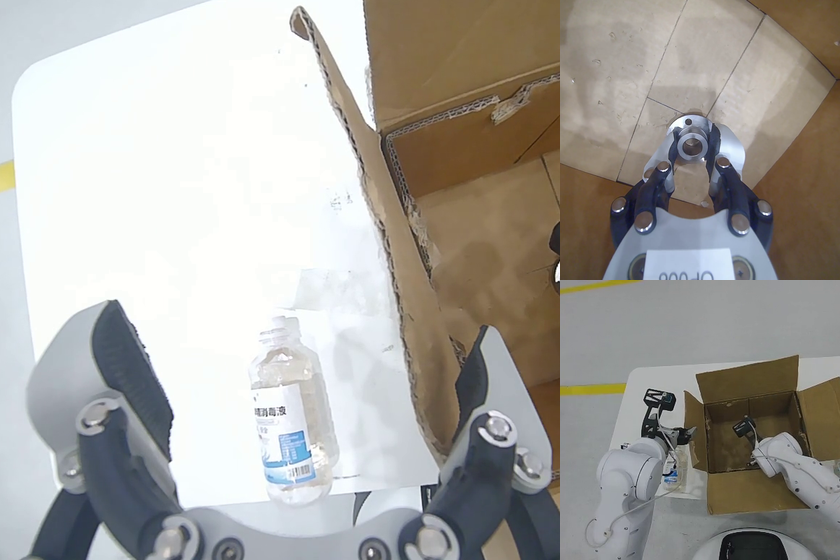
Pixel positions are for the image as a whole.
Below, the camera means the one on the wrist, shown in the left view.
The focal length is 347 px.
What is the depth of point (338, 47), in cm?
37.4
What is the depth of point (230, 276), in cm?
38.9
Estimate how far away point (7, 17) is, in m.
1.141
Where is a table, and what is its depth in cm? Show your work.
Location: (145, 181)
Endpoints: (171, 16), (250, 501)
Size in pixels = √((250 - 171)² + (501 - 16)²) = 491 px
Real size ≈ 58.3 cm
Distance from the camera = focal length × real size / size in pixels = 347 × 58.3 / 491 = 41.2 cm
